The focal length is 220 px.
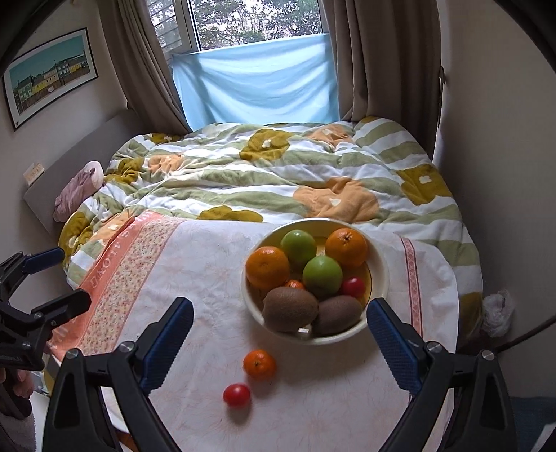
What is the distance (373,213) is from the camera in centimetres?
61.9

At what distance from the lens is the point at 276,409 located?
0.620 feet

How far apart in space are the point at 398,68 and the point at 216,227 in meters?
1.153

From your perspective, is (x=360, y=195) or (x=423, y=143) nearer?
(x=360, y=195)

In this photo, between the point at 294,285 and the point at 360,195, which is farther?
the point at 360,195

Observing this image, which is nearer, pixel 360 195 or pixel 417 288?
pixel 417 288

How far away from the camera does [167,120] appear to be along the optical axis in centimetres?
135.7

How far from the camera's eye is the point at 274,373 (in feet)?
0.696

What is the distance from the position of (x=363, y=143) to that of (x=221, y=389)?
1.061 m

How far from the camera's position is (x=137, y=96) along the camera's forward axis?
3.894 ft

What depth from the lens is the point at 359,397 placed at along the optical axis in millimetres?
183

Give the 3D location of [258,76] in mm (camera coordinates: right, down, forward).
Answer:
(-130, -993, 1215)

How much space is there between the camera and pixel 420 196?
63.9 centimetres

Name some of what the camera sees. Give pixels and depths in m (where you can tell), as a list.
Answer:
- blue cloth (257,83): 1.248 m
- cream bowl (381,277): 0.265 m
- red tomato (236,394): 0.188 m
- pink pillow (80,191)
- cloth-covered table (206,281): 0.333 m
- small tangerine (259,364): 0.209 m

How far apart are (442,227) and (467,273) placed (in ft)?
0.483

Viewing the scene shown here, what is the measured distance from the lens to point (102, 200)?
0.859 metres

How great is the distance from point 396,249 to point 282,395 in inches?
10.62

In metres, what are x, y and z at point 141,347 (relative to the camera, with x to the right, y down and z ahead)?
(-0.053, 0.046, 0.064)
